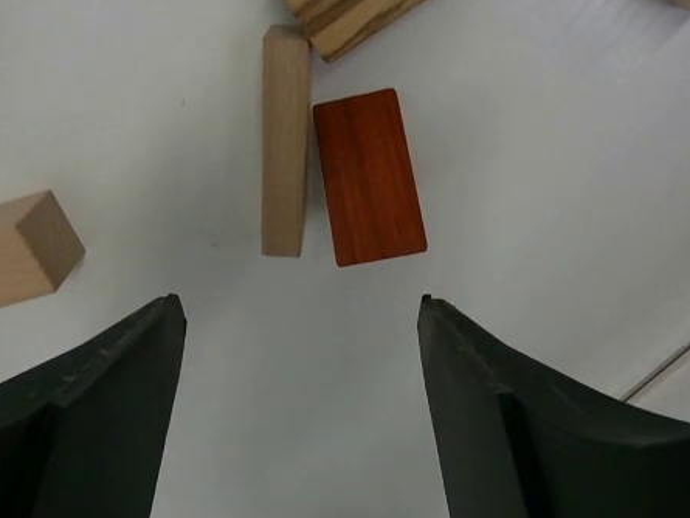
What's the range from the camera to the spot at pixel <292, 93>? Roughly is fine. 18 cm
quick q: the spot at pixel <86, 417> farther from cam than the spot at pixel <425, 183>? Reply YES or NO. NO
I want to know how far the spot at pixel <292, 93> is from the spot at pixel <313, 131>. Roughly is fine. 3 cm
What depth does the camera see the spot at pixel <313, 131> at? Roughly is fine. 21 cm
